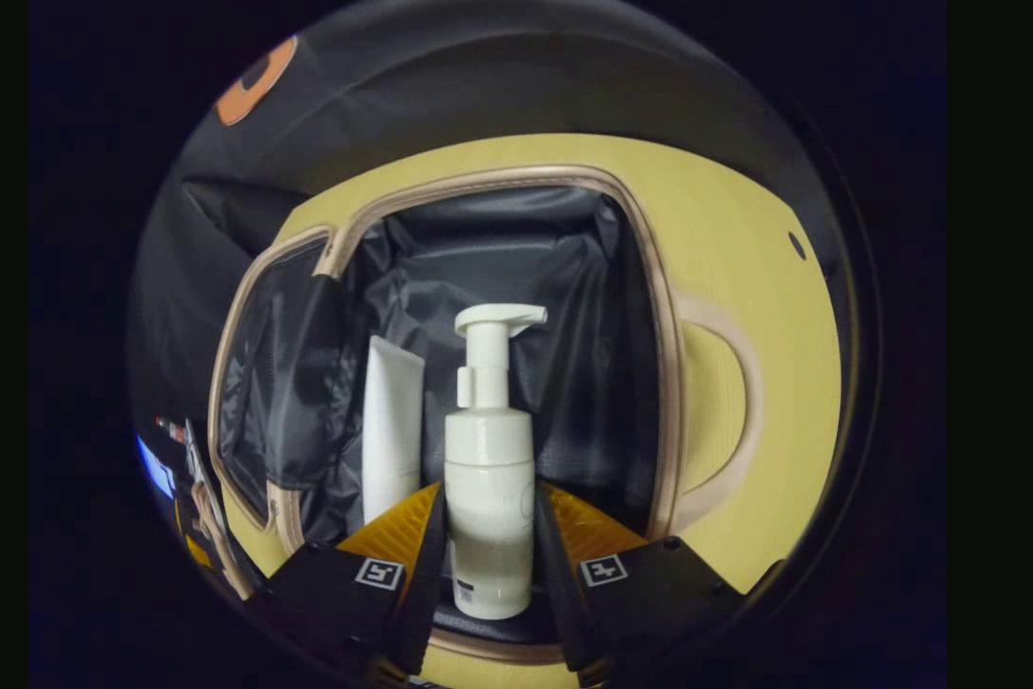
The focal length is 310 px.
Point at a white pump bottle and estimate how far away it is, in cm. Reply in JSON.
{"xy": [490, 478], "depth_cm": 11.7}
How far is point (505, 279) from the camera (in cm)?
21.7
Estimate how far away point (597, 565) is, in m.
0.07
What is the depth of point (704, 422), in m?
0.17
